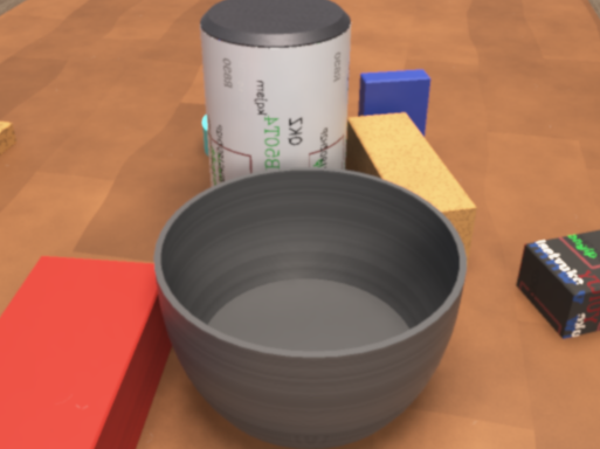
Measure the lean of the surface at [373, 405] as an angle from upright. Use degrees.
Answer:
10
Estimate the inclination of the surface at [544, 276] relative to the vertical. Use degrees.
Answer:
0
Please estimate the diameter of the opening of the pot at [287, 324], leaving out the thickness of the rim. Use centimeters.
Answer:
11.0
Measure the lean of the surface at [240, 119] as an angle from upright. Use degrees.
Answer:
0
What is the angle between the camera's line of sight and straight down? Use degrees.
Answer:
55
